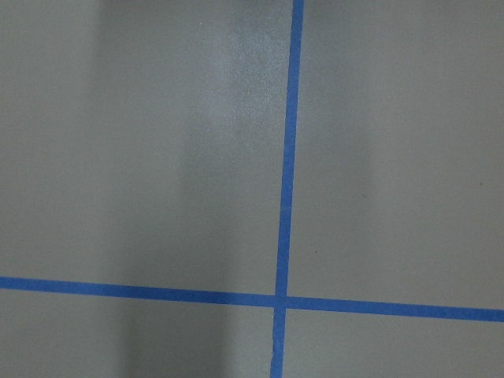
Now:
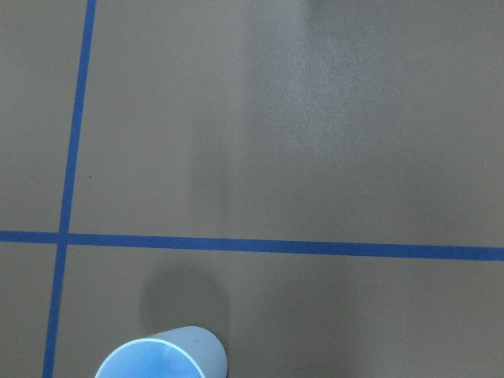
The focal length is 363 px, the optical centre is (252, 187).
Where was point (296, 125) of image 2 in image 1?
[65, 166]
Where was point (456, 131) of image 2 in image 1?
[209, 183]
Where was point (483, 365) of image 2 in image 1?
out of view
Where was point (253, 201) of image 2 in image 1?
[17, 239]
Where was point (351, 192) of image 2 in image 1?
[110, 235]
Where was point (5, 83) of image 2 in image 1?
out of view
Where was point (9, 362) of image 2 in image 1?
out of view
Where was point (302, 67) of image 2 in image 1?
[78, 109]
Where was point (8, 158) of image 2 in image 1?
out of view
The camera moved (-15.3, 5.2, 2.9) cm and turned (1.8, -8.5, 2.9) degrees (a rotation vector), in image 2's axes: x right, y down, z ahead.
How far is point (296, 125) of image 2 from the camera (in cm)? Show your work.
In image 1: (65, 166)
Lens distortion: small
With the camera's turn undone = (65, 166) rotated by (-1.8, 8.5, -2.9) degrees = (128, 186)
Shift in x = 128 - 296 = -168 px
Pixels from centre = 128 - 252 = -124 px
Depth = (focal length × move right - pixels from centre × move ahead) / shift = (363 × (-15.3) - (-124) × 2.9) / (-168) = (-5553.9 - (-359.6)) / (-168) = -5194.3 / (-168) = 30.9 cm
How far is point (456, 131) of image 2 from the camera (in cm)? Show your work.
In image 1: (209, 183)
Lens distortion: small
With the camera's turn undone = (209, 183) rotated by (-1.8, 8.5, -2.9) degrees = (263, 195)
Shift in x = 263 - 456 = -193 px
Pixels from centre = 263 - 252 = 11 px
Depth = (focal length × move right - pixels from centre × move ahead) / shift = (363 × (-15.3) - 11 × 2.9) / (-193) = (-5553.9 - 31.9) / (-193) = -5585.8 / (-193) = 28.9 cm
